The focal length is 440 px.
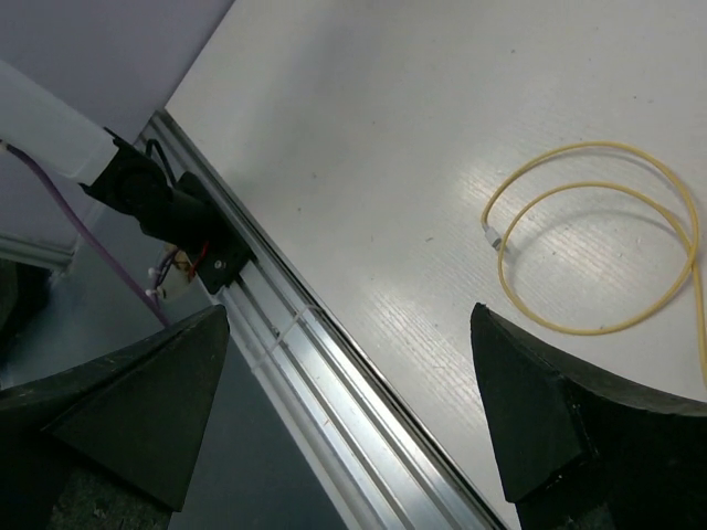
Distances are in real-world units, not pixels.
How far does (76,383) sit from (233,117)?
561 millimetres

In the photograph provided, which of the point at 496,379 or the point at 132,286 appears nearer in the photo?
the point at 496,379

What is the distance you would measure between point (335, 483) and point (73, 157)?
0.366 m

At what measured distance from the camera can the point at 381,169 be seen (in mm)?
418

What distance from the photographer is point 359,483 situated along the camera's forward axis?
341 mm

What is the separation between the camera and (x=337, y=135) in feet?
1.526

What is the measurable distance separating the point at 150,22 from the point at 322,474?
2.184ft

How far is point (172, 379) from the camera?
0.108 metres

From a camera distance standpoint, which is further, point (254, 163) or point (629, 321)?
point (254, 163)

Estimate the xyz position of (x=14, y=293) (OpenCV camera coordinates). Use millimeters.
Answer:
(-581, 51, 718)

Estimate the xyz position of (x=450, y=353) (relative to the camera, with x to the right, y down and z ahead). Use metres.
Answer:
(0.067, 0.070, 0.331)

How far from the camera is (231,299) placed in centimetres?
48.0

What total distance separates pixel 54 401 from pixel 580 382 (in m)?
0.092

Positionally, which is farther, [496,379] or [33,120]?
[33,120]

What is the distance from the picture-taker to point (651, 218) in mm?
282

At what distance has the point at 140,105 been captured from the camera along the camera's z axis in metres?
0.699

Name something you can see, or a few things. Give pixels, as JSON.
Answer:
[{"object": "yellow cable", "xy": [597, 146]}]

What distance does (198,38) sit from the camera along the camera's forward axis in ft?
2.262
